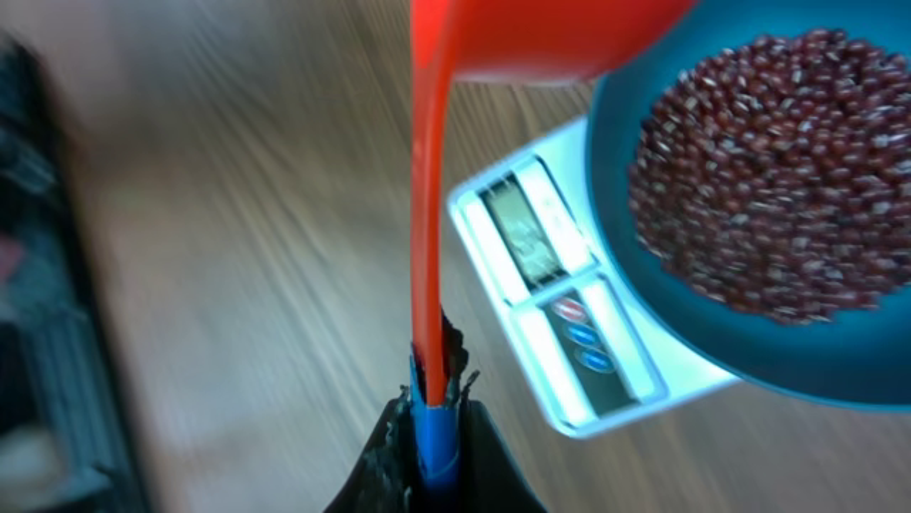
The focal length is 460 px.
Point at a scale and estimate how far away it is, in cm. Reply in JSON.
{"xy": [612, 371], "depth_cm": 23.9}
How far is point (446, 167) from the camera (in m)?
0.294
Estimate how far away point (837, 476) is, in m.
0.224
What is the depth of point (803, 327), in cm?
19.2
